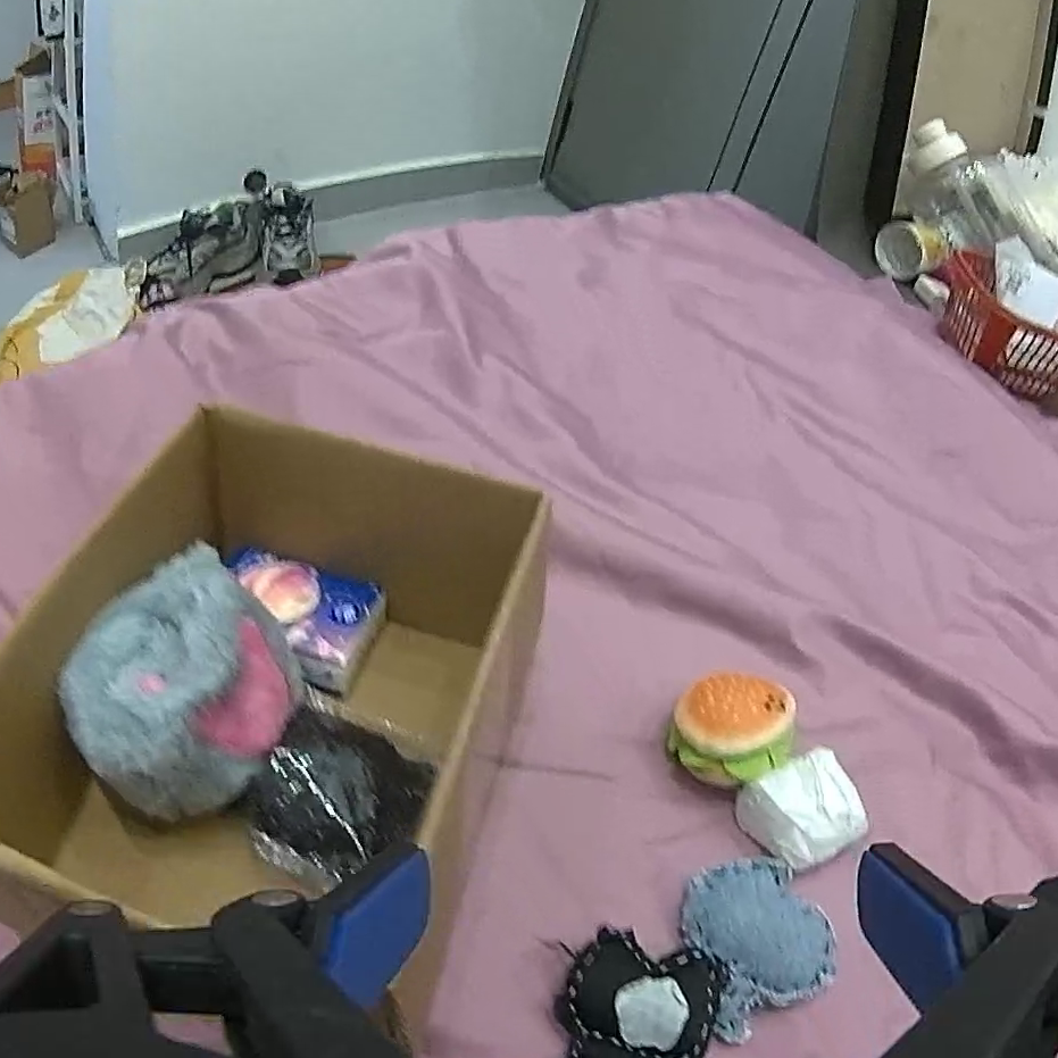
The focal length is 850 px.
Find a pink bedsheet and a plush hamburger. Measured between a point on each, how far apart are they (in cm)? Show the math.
Pink bedsheet: at (784, 483), depth ~ 46.7 cm
Plush hamburger: at (734, 724), depth ~ 31.9 cm
Offset across the image ~ 13.1 cm
Depth offset = 46.7 - 31.9 = 14.8 cm
Total distance = sqrt(offset across the image**2 + depth offset**2) = sqrt(13.1**2 + 14.8**2) = 19.8 cm
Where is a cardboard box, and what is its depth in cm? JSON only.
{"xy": [21, 197], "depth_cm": 97.4}
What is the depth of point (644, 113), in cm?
130.2
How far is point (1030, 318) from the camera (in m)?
0.636
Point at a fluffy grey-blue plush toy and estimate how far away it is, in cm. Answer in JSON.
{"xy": [178, 689], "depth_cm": 22.2}
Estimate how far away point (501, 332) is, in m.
0.483
